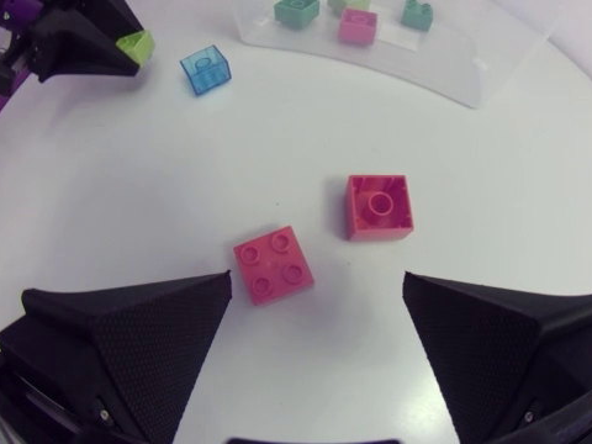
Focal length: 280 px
(1) I want to know how far the pink brick at 357,25 is from the camera.
Solution: Approximately 16.3cm
(2) Determine whether the studs-up red brick at 273,262 is located at a distance greater than 22cm from the camera. (Y/N)
Solution: N
(3) the camera and the upturned red brick at 378,205 more than 9cm apart? (Y/N)
Solution: Y
(4) What depth does the camera see the lime brick at 138,49 at?
Solution: Approximately 15.8cm
(5) Not the pixel distance, the real one: how far is the pink brick at 357,25 from the lime brick at 138,49?
Solution: Approximately 16.5cm
(6) From where this photo was taken, how far away is the spot at pixel 379,10?
Solution: Approximately 14.3cm
(7) Along the viewing direction, how far away is the spot at pixel 466,262?
Solution: Approximately 14.8cm
(8) What's the camera's distance to the spot at pixel 246,58?
Solution: Approximately 21.1cm
